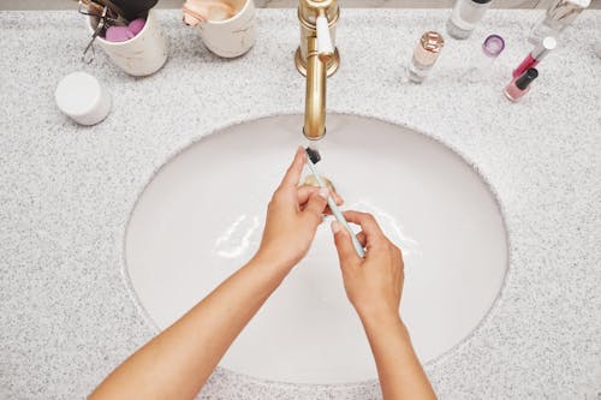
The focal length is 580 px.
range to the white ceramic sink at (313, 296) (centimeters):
74
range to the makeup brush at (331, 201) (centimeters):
67
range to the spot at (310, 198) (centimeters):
67
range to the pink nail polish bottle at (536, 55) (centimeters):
66
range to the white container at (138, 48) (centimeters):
64
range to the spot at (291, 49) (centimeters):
72
